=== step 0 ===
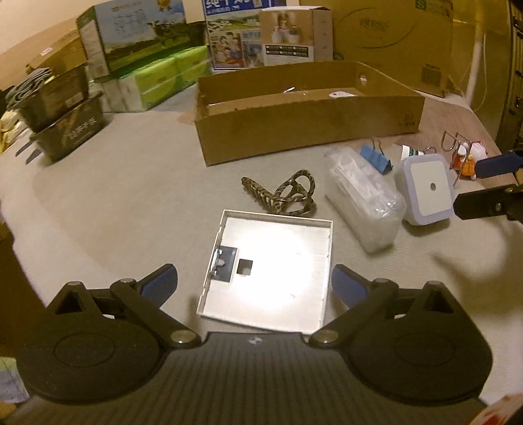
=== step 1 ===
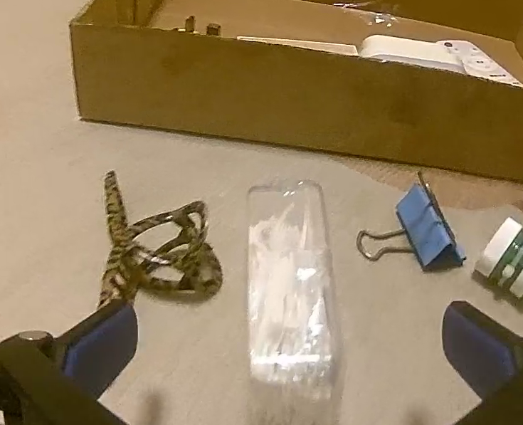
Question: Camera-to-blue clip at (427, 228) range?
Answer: 0.251 m or so.

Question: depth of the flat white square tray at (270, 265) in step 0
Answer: 0.177 m from the camera.

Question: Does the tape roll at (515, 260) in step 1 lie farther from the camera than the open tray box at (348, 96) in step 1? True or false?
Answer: False.

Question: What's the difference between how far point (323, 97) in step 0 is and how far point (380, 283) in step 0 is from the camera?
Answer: I'd say 0.338 m.

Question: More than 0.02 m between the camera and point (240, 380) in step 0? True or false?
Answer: True.

